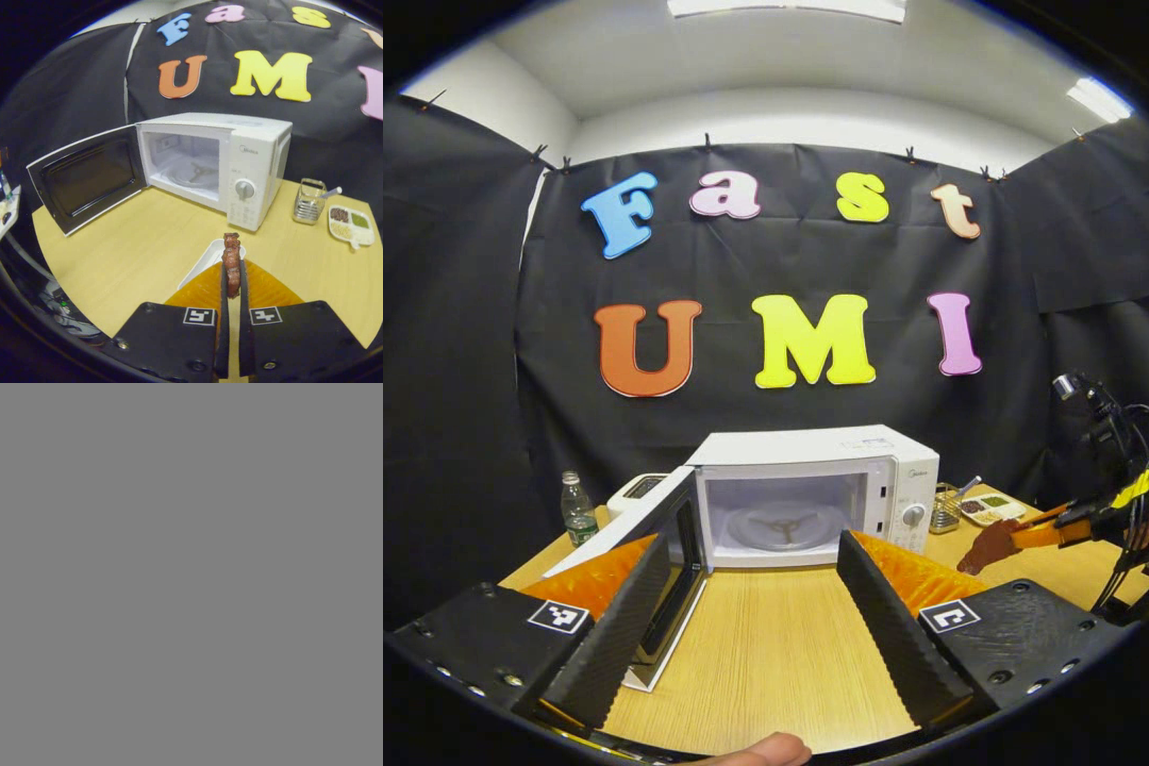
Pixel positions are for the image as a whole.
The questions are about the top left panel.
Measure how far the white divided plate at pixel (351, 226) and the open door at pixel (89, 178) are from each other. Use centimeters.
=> 76.8 centimetres.
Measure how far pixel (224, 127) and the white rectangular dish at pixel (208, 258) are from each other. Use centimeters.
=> 29.2 centimetres.
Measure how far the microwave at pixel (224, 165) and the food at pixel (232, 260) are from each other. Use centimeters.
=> 26.8 centimetres.
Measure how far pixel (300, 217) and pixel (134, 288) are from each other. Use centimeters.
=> 43.5 centimetres.
